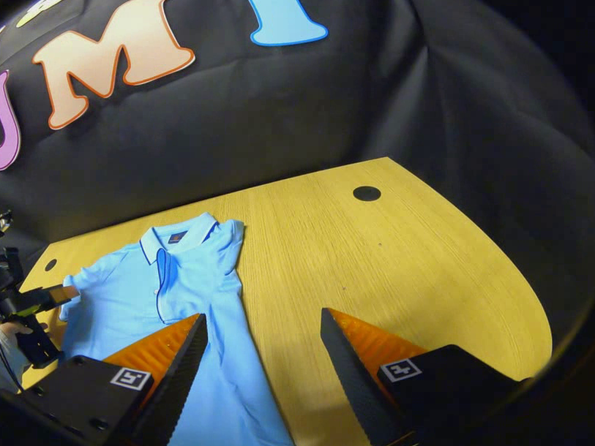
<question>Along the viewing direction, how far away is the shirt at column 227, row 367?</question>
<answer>Depth: 20.2 centimeters.</answer>
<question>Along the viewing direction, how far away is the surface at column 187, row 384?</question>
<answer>Depth: 7.8 centimeters.</answer>
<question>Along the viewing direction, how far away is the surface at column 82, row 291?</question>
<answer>Depth: 29.6 centimeters.</answer>
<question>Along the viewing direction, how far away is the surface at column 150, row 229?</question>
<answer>Depth: 41.9 centimeters.</answer>
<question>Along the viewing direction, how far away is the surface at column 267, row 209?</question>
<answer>Depth: 44.7 centimeters.</answer>
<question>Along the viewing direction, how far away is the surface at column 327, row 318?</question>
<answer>Depth: 14.2 centimeters.</answer>
